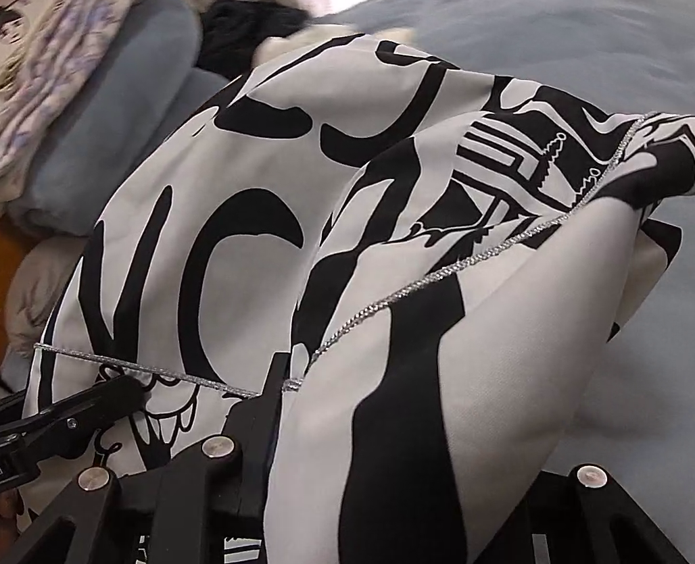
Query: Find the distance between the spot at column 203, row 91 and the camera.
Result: 111.7 cm
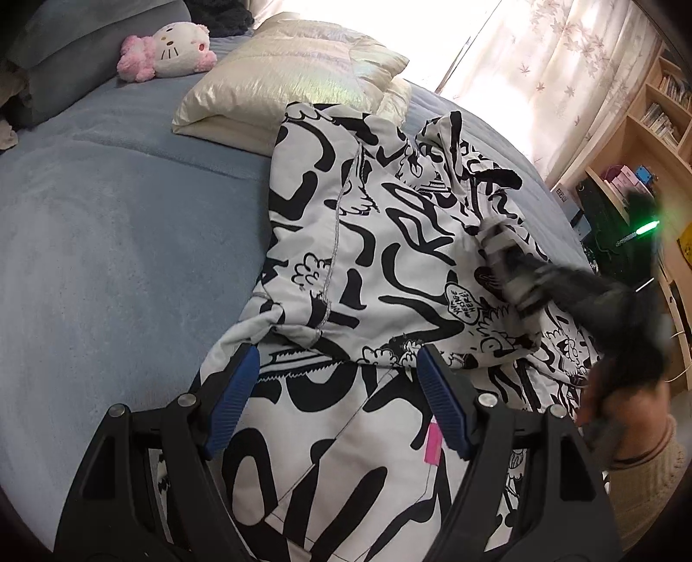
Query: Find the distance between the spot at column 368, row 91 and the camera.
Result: 32.7 cm
